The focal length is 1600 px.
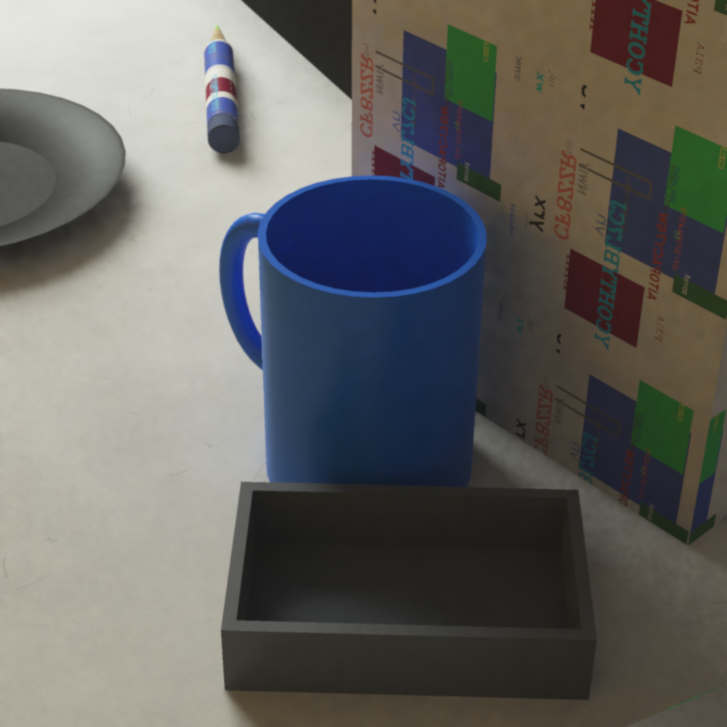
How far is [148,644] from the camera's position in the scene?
0.570 m

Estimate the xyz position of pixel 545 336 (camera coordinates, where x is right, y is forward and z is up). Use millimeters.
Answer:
(71, 625, 11)

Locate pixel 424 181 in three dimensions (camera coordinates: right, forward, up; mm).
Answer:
(24, 641, 73)

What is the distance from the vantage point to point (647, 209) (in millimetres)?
556

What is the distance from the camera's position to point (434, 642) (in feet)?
1.759

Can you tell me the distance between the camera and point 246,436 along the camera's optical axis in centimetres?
66.5

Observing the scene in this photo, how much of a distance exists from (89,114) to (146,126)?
3.6cm

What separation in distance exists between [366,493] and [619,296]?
0.387 feet

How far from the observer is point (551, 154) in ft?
1.905

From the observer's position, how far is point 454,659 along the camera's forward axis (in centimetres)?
54.1

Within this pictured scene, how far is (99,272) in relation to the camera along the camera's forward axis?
2.505 ft

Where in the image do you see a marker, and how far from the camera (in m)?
(221,94), 0.874 m

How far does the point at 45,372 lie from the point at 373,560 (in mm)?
187

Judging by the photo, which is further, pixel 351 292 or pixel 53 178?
pixel 53 178

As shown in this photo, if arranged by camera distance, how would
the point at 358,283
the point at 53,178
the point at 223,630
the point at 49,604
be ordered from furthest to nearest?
the point at 53,178, the point at 358,283, the point at 49,604, the point at 223,630

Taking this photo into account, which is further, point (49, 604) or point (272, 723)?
point (49, 604)

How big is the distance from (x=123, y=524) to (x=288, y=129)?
32.6cm

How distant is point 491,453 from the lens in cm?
65.7

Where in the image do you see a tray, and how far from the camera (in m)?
(409, 582), 0.592 m
